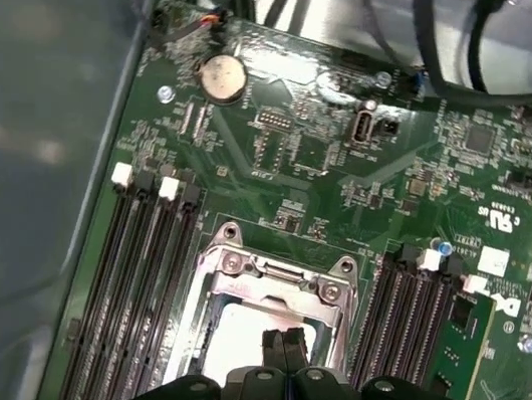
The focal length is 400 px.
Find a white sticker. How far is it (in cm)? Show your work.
Location: (493, 262)
Edges: (480, 258), (506, 265)
Apparent size = sqrt((506 - 480)^2 + (265 - 258)^2) = 27 px
Physical size ≈ 1.3 cm
Depth = focal length * physical size / apparent size = 400 * 1.3 / 27 = 19.3 cm
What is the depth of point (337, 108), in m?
0.185
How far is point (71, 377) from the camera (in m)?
0.178
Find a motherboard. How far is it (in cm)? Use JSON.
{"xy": [290, 186], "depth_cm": 18.4}
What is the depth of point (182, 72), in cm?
18.4
